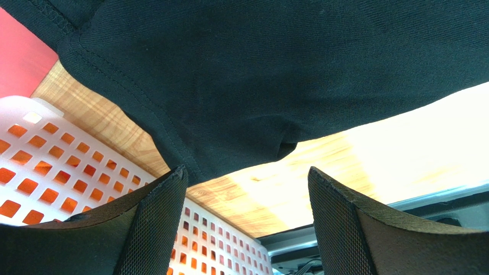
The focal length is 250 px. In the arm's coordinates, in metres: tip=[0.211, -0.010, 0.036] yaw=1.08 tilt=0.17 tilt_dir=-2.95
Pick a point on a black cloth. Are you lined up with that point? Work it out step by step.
Black cloth: pixel (276, 68)
Going straight down, the gripper lands at: (249, 155)
Error right in the picture ≈ 0.012 m
Error up in the picture ≈ 0.062 m
Picture right, in the arm's axes = (cos(yaw), sin(yaw)) = (cos(1.08), sin(1.08)) = (0.471, 0.882)
Picture up, in the arm's axes = (-sin(yaw), cos(yaw)) = (-0.882, 0.471)
Move = error right × picture right + error up × picture up = 0.012 × (0.471, 0.882) + 0.062 × (-0.882, 0.471) = (-0.049, 0.040) m
New position = tip + move = (0.211, -0.010) + (-0.049, 0.040) = (0.162, 0.030) m
Length of the move = √((-0.049)² + 0.040²) = 0.063 m
Lined up (within 0.02 m)? 0.063 ≥ 0.02, so no
